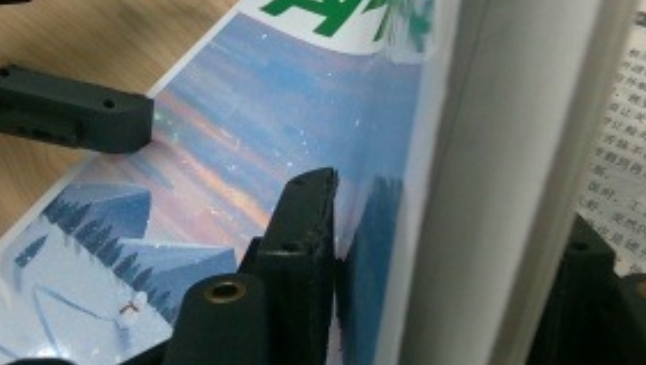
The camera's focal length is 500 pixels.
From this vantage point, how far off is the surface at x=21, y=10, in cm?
Approx. 26.6cm
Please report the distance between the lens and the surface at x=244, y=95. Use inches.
Approx. 7.3in
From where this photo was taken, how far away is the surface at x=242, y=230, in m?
Approx. 0.156m
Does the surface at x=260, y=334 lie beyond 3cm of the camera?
Yes
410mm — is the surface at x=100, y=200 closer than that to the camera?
Yes
